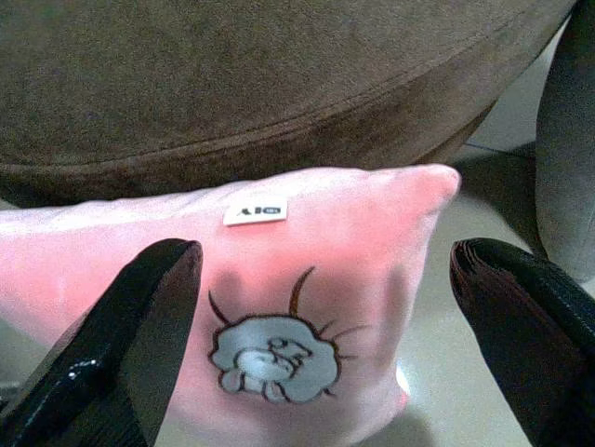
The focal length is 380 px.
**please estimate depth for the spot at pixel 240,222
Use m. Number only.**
0.181

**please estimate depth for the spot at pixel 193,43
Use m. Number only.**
0.192

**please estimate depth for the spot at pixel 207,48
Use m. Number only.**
0.191

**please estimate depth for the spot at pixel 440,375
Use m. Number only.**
0.455

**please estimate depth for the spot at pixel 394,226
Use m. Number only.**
0.174

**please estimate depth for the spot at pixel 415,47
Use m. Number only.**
0.201

